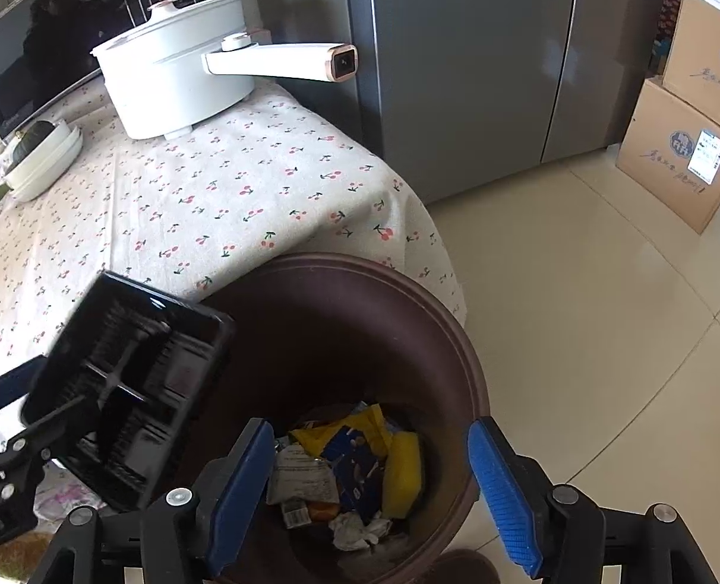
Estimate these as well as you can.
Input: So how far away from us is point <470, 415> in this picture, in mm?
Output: Its depth is about 212 mm.
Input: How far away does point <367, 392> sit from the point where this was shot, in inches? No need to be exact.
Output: 18 in from the camera.
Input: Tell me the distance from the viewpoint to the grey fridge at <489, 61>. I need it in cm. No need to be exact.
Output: Estimated at 47 cm.
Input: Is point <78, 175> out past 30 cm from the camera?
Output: yep
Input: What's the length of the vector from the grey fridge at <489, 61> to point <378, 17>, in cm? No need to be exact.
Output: 21 cm or so.
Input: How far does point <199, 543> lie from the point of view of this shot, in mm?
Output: Estimated at 58 mm.
